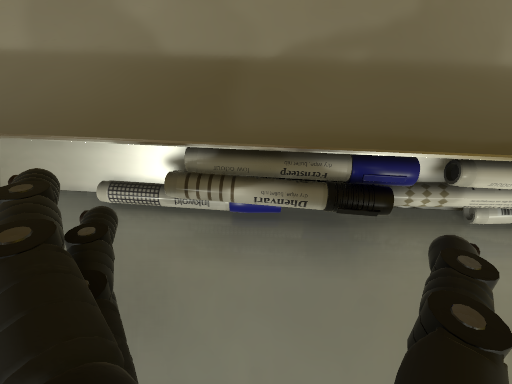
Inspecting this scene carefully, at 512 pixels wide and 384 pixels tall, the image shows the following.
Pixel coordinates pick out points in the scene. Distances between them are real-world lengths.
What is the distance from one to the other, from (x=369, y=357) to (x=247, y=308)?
74 millimetres

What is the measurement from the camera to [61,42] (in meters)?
0.377

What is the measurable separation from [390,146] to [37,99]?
15.53 inches

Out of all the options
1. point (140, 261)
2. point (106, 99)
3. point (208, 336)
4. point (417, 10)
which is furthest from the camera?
point (417, 10)

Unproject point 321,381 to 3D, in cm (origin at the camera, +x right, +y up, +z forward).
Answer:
(3.6, -10.3, 13.9)

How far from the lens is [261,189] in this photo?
152mm

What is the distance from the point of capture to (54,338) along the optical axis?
41mm

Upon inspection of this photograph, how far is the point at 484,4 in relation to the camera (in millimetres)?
460

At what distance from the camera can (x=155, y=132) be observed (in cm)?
26.5

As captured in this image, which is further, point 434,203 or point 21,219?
point 434,203

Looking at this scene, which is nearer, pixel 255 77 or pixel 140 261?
pixel 140 261

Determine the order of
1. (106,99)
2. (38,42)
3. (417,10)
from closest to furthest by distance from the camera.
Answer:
(106,99) < (38,42) < (417,10)

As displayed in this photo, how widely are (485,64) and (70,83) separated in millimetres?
538

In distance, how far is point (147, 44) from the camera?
0.374 metres

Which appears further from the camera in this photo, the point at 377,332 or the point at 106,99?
the point at 106,99

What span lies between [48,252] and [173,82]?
0.992ft

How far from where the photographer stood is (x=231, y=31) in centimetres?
39.8

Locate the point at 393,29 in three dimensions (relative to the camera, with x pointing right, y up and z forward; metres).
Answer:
(0.216, 0.255, 0.402)

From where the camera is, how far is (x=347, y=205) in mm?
150

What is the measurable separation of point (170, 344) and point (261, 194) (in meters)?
0.102

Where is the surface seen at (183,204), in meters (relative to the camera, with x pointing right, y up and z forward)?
(-0.053, -0.009, 0.188)

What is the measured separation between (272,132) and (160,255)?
160mm

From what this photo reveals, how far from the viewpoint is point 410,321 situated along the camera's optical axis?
156 millimetres
